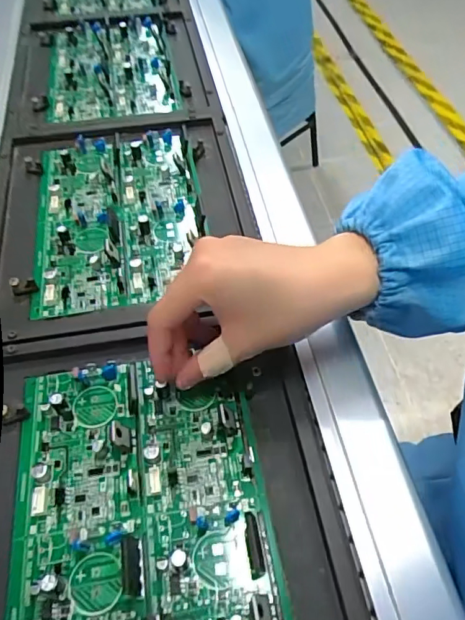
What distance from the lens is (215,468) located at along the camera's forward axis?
1.034 feet

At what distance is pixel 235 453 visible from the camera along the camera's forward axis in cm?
31.9

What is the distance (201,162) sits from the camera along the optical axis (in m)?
0.507

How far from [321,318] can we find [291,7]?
102.0 cm

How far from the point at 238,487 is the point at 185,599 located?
6.7 centimetres

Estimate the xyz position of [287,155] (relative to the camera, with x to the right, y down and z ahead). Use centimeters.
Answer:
(18.4, -51.3, 163.0)

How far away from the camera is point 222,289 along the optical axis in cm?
28.7

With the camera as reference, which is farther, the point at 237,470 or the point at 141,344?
the point at 141,344

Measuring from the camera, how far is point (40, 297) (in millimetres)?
400

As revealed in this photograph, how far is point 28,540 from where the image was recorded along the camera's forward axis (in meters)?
0.292

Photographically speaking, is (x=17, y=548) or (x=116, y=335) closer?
(x=17, y=548)

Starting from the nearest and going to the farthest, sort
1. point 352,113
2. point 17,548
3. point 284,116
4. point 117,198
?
point 17,548, point 117,198, point 284,116, point 352,113

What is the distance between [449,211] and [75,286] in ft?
0.933

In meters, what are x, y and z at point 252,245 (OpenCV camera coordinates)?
(0.012, -0.041, 0.313)

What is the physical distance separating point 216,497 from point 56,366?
152 millimetres

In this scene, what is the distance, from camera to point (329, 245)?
32.2cm

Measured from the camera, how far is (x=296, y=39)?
46.60 inches

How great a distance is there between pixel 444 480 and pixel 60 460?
32.6 cm

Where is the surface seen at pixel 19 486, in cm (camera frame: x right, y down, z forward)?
(-13.5, 11.2, 31.3)

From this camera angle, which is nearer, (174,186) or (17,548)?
(17,548)

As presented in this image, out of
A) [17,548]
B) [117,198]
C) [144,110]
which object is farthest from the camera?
[144,110]

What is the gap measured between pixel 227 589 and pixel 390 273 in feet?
0.677

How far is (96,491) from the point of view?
30.8cm
